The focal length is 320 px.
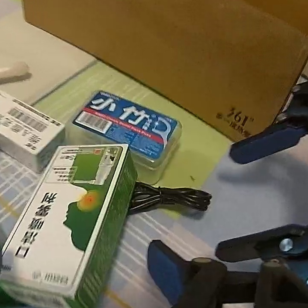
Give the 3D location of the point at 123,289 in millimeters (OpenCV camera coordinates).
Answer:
(-17, 89, 198)

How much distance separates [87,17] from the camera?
315 mm

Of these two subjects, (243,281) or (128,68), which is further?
(128,68)

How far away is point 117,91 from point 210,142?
107 mm

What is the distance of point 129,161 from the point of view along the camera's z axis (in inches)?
8.50

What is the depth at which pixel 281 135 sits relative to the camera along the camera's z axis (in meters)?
0.205

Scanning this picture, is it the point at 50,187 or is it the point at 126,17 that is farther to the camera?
the point at 126,17

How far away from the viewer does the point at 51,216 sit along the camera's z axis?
0.578ft

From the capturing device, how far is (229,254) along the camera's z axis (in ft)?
0.577

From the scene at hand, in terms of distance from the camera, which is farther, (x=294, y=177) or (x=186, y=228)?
(x=294, y=177)

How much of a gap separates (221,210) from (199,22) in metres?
0.153

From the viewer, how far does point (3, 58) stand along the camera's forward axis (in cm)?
32.5

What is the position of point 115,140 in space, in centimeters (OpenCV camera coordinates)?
(-2.9, -1.0, 23.9)

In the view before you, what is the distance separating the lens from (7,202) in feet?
0.719

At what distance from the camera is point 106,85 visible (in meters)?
0.325

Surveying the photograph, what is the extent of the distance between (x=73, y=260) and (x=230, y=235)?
0.445 ft

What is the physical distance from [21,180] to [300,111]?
8.39 inches

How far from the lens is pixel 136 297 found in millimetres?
196

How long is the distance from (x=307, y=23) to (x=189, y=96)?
8.77 inches

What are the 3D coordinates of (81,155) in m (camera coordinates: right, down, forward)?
(-0.049, 0.001, 0.214)

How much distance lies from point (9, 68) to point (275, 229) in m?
0.280

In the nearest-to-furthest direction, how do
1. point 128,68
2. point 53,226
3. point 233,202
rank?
point 53,226 → point 233,202 → point 128,68

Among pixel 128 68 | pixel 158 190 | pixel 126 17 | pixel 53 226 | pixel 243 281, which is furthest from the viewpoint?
pixel 128 68
